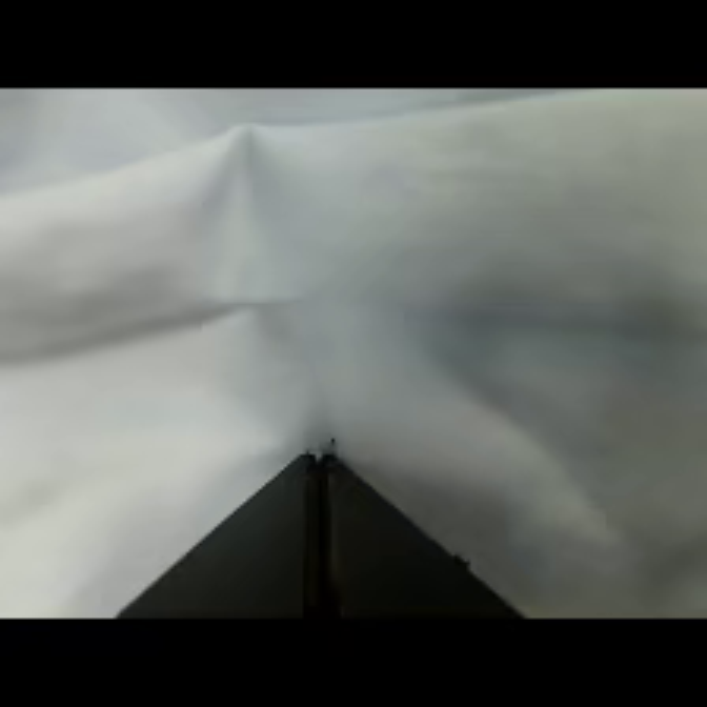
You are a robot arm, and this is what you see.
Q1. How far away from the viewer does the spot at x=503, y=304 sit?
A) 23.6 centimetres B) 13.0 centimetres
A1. B)

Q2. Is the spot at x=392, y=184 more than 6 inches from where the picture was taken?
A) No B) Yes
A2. A)

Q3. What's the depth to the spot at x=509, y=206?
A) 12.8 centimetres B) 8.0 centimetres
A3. A)

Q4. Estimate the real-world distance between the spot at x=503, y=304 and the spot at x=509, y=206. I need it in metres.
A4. 0.016 metres.

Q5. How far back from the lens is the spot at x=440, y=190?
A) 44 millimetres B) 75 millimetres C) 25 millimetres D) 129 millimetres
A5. D)

